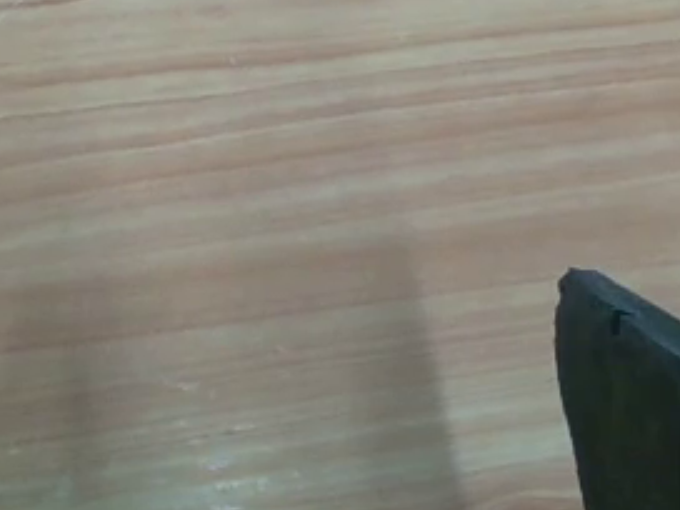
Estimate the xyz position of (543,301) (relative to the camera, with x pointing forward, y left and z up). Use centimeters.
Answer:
(21.2, -3.9, -0.9)

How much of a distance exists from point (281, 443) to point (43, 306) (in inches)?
1.90

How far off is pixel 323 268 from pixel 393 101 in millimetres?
40

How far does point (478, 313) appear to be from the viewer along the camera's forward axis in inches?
8.19

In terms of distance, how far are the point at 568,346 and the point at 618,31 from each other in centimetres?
11.5

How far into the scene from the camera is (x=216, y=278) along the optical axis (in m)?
0.20

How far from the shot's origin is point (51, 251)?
192 millimetres

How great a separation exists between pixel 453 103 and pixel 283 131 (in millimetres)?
37

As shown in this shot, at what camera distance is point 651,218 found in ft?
0.73

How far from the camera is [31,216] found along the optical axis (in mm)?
194

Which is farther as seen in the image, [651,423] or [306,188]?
[306,188]

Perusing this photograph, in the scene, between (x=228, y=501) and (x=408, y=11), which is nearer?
(x=228, y=501)

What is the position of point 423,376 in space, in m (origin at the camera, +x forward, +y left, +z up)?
(0.201, -0.015, -0.022)

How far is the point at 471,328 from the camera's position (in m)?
0.21

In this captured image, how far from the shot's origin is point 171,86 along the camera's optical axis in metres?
0.21

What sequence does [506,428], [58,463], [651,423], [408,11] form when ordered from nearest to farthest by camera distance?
[651,423] < [58,463] < [506,428] < [408,11]

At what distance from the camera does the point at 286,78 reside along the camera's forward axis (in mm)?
215

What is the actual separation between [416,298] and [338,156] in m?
0.03

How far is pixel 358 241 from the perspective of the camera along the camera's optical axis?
0.680 ft

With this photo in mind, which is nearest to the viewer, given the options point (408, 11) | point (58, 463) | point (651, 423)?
point (651, 423)

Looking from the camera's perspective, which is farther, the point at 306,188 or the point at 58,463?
the point at 306,188

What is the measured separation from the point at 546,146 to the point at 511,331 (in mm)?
41

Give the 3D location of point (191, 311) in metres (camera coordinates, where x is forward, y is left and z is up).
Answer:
(0.195, 0.027, -0.010)
